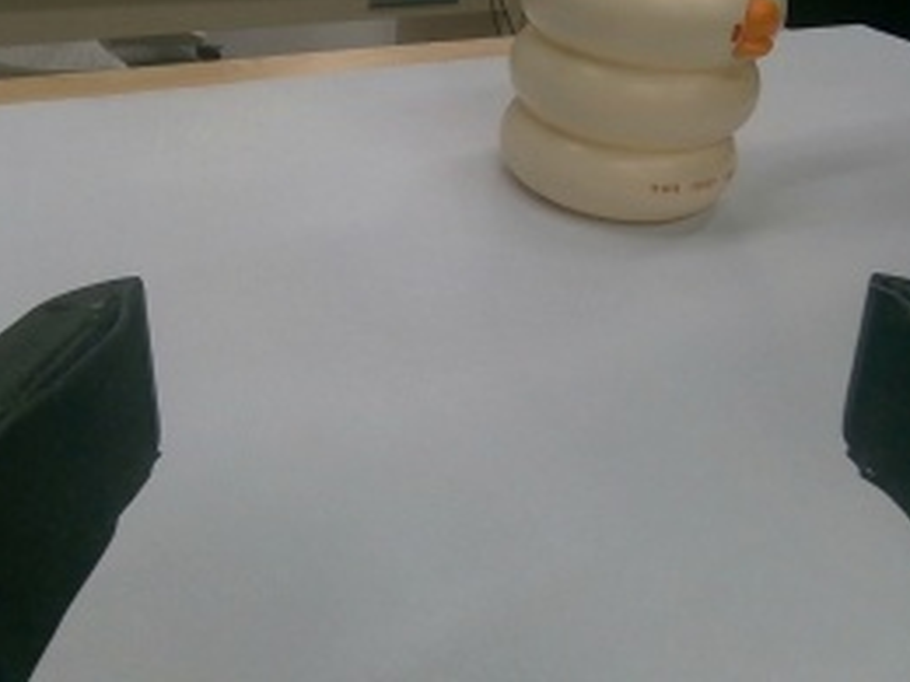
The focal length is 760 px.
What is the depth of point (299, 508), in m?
0.18
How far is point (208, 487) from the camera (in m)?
0.19
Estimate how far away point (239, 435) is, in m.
0.20
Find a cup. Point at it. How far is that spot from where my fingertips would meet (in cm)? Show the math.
Where the fingertips would meet: at (482, 313), depth ≈ 11.4 cm
Cup: at (642, 71), depth ≈ 27.9 cm
Ahead = object depth - fingertip depth = 27.9 - 11.4 = 16.5 cm
Right of the fingertips ≈ 7.3 cm
Down from the fingertips ≈ -7.8 cm
Distance = √(ahead² + right² + down²) = √(16.5² + 7.3² + (-7.8)²) = 19.7 cm
